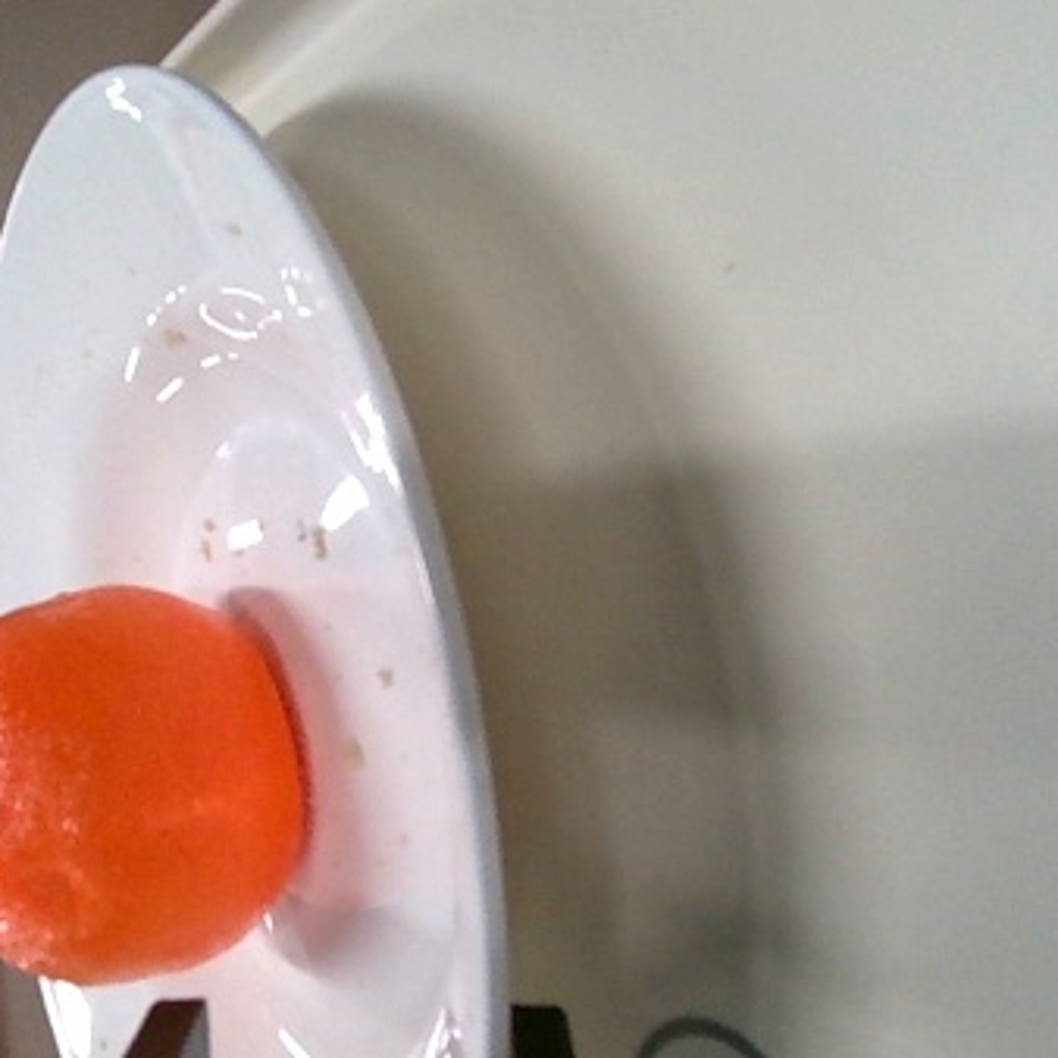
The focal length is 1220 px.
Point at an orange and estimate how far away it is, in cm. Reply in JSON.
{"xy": [111, 787], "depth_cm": 19.2}
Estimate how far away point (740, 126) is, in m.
0.12
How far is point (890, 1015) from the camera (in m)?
0.12
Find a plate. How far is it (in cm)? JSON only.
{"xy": [179, 317], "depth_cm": 20.9}
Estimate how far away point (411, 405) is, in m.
0.18
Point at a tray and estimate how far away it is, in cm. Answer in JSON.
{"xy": [934, 505], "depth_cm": 10.7}
